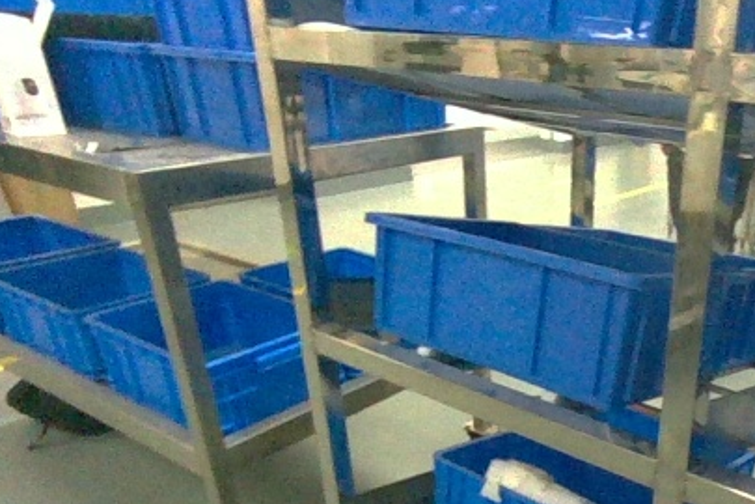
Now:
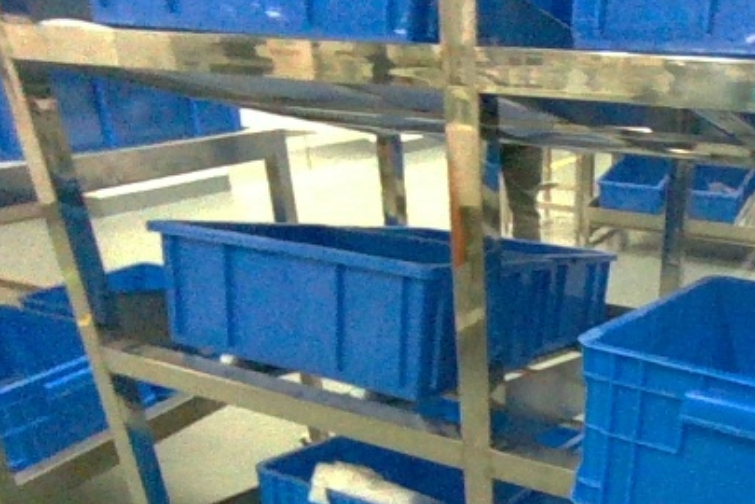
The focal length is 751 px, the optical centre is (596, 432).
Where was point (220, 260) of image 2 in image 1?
[429, 255]
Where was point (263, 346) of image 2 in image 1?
[461, 342]
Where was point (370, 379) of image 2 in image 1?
[563, 385]
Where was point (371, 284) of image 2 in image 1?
[576, 290]
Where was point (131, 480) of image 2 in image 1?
[324, 454]
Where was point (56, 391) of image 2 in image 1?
[265, 364]
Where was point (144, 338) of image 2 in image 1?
[350, 324]
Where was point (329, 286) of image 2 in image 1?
[533, 288]
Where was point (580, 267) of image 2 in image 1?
out of view
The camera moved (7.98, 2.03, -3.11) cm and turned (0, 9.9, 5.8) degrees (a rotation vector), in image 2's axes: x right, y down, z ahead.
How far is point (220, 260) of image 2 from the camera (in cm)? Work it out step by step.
Match in image 1: (429, 255)
Lens distortion: small
With the camera's turn undone = (429, 255) rotated by (0, -9.9, -5.8) degrees = (268, 270)
Shift in x = 268 - 220 = 48 px
Pixels from centre = 268 - 596 = -328 px
Depth = (focal length × move right - pixels from centre × move ahead) / shift = (751 × 7.98 - (-328) × (-3.11)) / 48 = (5992.98 - 1020.08) / 48 = 4972.9 / 48 = 103.6 cm
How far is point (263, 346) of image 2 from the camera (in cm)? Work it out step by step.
Match in image 1: (461, 342)
Lens distortion: small
With the camera's turn undone = (461, 342) rotated by (0, -9.9, -5.8) degrees = (312, 359)
Shift in x = 312 - 263 = 49 px
Pixels from centre = 312 - 596 = -284 px
Depth = (focal length × move right - pixels from centre × move ahead) / shift = (751 × 7.98 - (-284) × (-3.11)) / 49 = (5992.98 - 883.24) / 49 = 5109.74 / 49 = 104.3 cm
